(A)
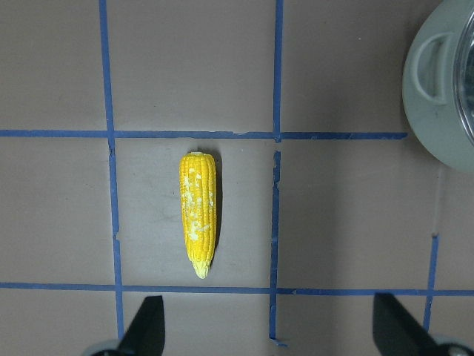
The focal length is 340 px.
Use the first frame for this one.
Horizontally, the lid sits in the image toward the right.
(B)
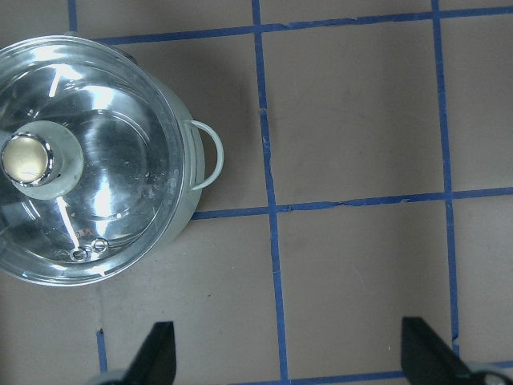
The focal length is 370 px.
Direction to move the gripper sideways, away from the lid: right.
